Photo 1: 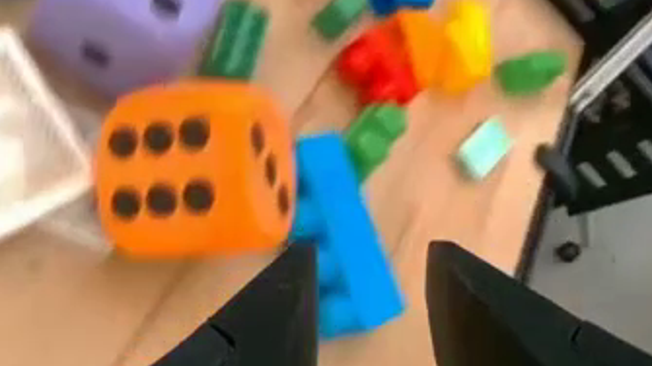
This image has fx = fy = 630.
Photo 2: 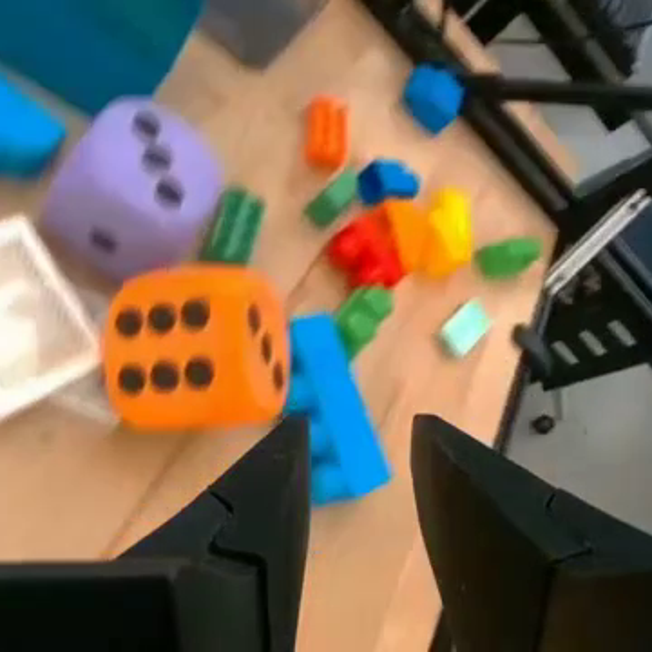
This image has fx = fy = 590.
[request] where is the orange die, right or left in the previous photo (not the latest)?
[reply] Left.
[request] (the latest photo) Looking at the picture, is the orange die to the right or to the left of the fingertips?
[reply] Left.
